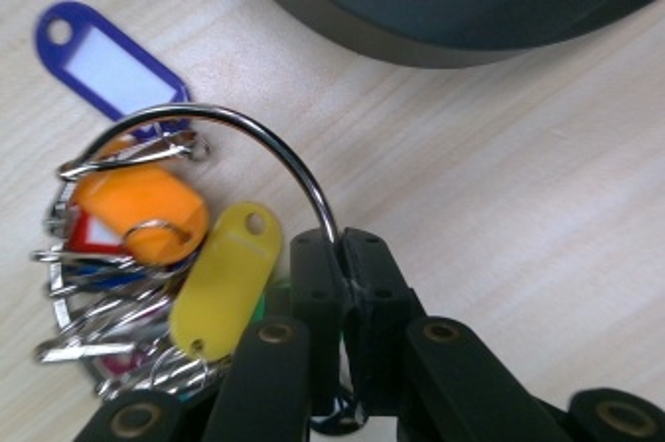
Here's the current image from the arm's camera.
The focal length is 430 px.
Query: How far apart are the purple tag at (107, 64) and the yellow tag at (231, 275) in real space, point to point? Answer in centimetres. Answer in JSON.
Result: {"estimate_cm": 6.8}
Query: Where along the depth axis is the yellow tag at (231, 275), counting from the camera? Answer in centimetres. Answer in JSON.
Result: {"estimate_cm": 11.9}
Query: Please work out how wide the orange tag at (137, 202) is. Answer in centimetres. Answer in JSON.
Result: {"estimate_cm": 2.2}
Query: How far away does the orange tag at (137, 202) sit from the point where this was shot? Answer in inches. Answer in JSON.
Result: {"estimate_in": 4.4}
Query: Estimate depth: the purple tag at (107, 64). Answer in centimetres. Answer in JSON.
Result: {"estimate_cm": 11.9}
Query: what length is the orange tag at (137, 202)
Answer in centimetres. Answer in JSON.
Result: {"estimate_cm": 3.1}
